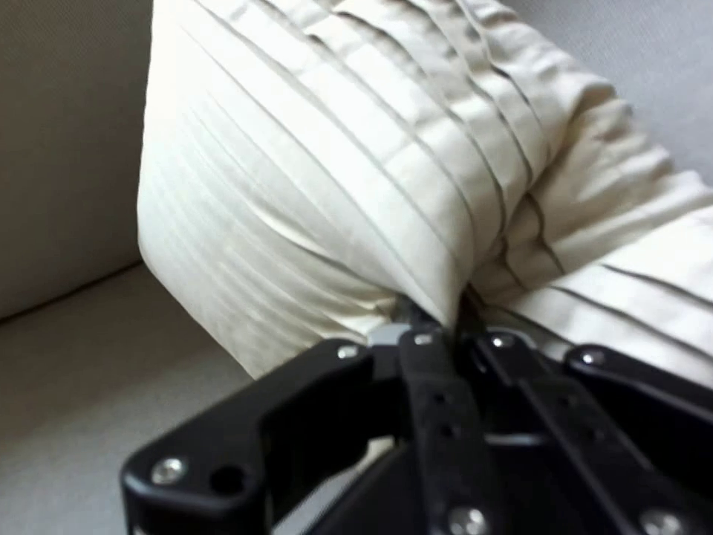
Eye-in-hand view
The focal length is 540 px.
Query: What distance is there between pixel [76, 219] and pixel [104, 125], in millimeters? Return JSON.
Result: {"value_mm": 97}
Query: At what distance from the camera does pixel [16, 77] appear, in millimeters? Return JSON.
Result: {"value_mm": 325}
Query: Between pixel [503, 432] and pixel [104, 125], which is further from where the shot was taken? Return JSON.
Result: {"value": "pixel [104, 125]"}
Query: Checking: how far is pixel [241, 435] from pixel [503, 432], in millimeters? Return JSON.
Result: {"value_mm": 53}
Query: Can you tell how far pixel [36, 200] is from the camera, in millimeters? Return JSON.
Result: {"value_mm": 398}
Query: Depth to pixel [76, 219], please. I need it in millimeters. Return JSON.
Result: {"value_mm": 428}
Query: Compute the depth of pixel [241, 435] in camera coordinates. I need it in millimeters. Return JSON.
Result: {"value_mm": 92}
